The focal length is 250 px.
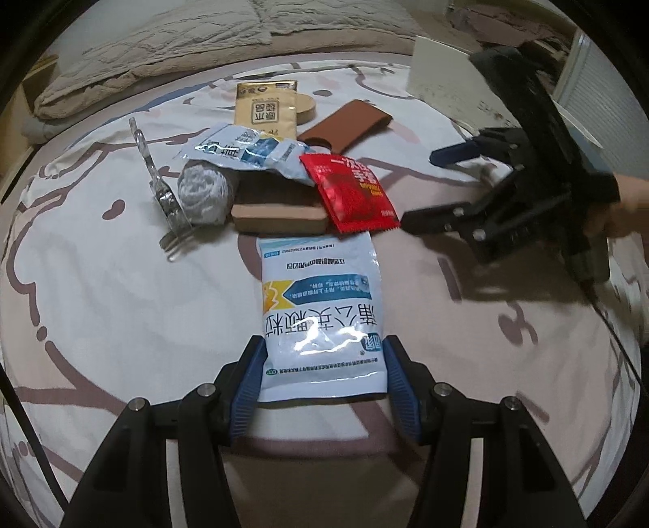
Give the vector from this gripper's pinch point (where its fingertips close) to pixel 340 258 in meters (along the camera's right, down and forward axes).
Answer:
(0.009, -0.045, 0.002)

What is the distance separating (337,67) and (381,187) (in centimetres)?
31.5

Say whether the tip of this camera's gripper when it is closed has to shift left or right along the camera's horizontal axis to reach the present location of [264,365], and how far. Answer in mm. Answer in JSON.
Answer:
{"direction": "left", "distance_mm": 27}

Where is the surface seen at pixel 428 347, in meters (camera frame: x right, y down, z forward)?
(0.053, 0.036, 0.116)

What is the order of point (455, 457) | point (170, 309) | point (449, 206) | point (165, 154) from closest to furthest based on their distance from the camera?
1. point (455, 457)
2. point (170, 309)
3. point (449, 206)
4. point (165, 154)

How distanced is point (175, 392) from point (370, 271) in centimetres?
11.7

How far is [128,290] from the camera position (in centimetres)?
11.4

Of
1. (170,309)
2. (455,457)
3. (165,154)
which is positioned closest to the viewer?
(455,457)

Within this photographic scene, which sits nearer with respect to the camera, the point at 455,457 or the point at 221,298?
the point at 455,457

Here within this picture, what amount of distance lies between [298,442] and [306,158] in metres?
0.153

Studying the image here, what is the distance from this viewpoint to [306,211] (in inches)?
5.52

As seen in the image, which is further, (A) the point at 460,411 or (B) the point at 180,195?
(B) the point at 180,195

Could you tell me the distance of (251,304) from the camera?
121 mm

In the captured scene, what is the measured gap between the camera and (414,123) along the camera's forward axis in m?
0.241

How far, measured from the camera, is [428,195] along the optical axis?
0.176 m

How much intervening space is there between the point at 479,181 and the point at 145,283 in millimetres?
290

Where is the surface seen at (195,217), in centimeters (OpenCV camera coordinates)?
(-7.4, -3.4, 12.6)

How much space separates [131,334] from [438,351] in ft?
0.538

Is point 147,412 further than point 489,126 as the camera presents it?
No

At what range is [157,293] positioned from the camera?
11.7 cm

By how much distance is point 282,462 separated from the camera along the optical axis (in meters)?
0.083

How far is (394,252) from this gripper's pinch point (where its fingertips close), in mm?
67

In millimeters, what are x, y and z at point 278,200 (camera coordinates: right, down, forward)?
(-27, -46, 142)

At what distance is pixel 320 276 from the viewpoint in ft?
0.407

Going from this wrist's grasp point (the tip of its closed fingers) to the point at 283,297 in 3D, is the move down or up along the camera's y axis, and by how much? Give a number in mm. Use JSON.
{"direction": "up", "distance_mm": 25}

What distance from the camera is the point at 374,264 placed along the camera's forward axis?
0.133m

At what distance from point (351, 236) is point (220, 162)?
0.087m
